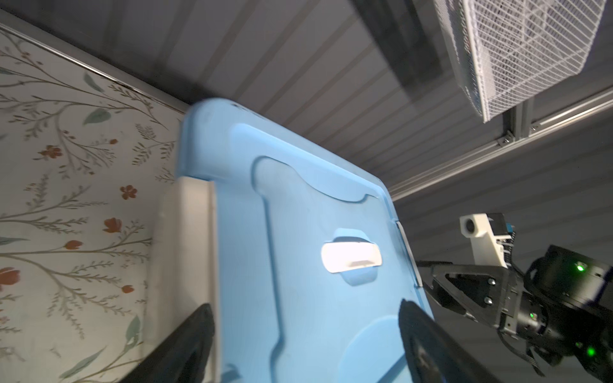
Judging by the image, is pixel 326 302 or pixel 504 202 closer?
pixel 326 302

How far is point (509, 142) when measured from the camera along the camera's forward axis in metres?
0.609

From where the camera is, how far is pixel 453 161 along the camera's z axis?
695mm

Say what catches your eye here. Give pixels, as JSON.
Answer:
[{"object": "white latch", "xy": [185, 212]}]

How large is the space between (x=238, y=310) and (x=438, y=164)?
0.777 meters

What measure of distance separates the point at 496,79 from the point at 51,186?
0.505 meters

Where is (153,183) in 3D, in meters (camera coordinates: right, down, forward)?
(-0.195, -0.009, 0.272)

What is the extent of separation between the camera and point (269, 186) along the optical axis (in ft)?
0.550

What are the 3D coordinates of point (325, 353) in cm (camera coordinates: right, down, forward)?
(1.3, 10.6, 15.0)

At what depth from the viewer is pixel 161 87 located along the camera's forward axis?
1.164 feet

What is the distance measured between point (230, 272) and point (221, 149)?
7.5 centimetres

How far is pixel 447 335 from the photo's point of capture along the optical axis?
7.3cm

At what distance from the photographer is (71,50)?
272 mm

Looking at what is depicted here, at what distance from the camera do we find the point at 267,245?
0.487 ft

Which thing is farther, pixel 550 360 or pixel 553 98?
pixel 553 98

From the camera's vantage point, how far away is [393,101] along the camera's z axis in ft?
1.485

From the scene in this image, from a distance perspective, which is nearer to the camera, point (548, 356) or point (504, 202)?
point (548, 356)

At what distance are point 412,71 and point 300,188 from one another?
349 millimetres
